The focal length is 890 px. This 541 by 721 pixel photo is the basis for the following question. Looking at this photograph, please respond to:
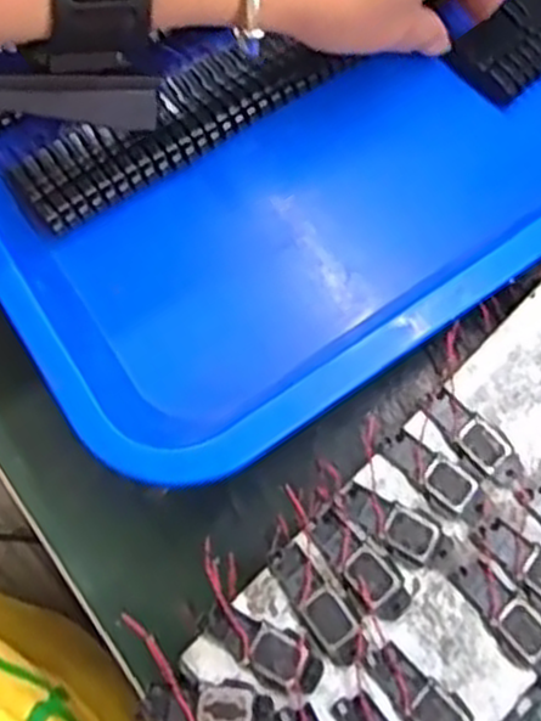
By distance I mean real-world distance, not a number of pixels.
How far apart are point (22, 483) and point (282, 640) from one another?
124 millimetres

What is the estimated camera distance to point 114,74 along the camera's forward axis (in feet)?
1.11

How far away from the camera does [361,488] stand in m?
0.30

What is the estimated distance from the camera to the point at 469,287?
32.8cm

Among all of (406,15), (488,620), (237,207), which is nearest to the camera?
(488,620)

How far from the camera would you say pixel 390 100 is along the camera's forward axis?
38.8cm

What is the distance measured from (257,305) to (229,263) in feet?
0.07

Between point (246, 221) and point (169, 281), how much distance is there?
0.04 m

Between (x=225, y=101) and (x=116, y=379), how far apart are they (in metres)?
0.13

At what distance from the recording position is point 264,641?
0.29 metres

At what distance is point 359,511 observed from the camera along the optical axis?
302mm

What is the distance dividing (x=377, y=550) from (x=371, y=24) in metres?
0.19

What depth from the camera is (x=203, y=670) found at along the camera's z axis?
0.953 feet

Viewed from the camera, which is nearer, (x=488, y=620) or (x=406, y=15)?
(x=488, y=620)

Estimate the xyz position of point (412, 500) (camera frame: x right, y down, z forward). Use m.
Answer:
(0.047, 0.044, 0.303)

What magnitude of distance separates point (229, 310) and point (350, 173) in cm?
8.2

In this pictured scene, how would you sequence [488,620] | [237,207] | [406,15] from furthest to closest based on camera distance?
[237,207] > [406,15] > [488,620]

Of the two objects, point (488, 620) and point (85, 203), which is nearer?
point (488, 620)

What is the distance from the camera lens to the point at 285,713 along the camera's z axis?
0.28 m

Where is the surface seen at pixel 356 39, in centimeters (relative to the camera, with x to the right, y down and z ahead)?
(3.4, -12.6, 33.4)

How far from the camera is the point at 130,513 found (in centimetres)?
35.7

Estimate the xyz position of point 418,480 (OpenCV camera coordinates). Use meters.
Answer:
(0.049, 0.037, 0.303)
